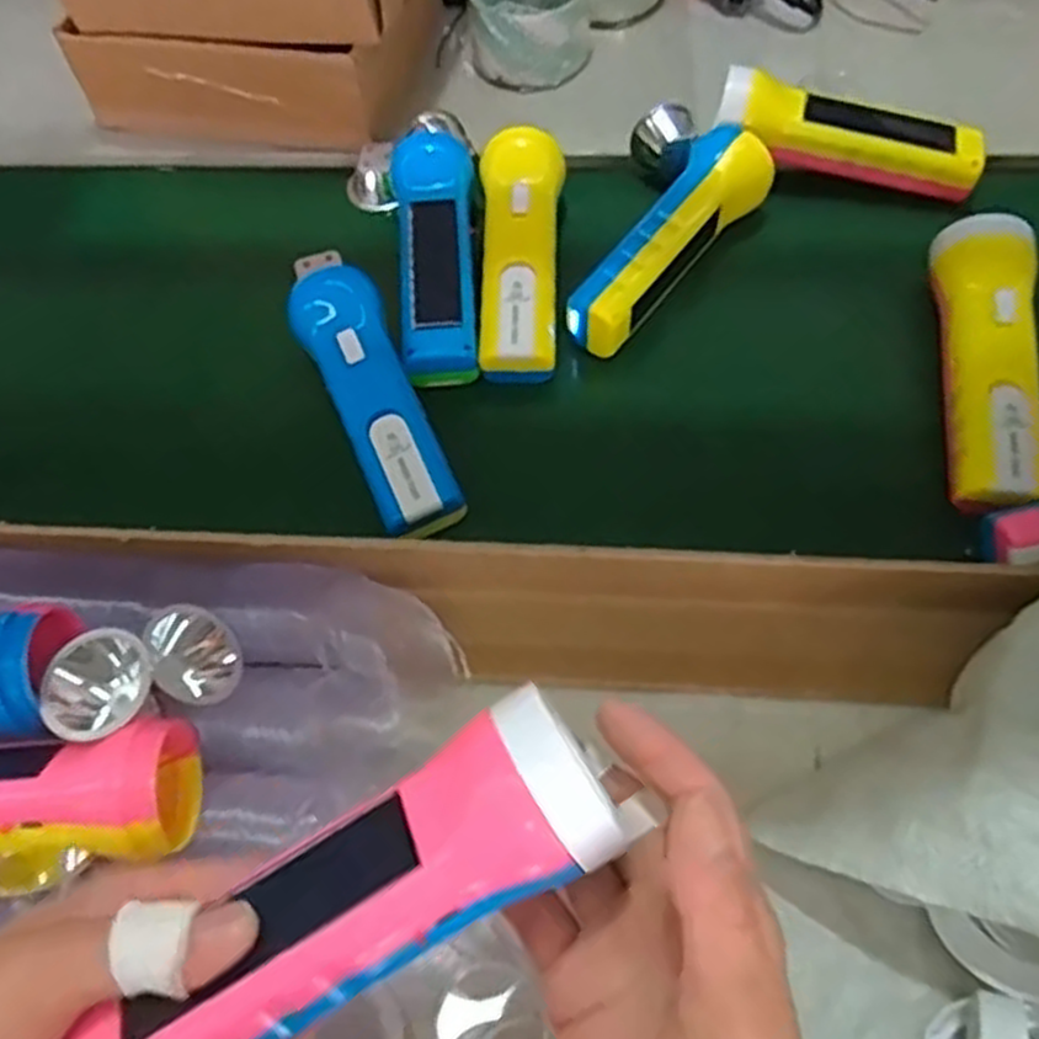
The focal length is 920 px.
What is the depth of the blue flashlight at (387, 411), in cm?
48.9
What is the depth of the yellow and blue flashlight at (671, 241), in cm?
54.1
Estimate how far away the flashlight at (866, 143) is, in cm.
56.0
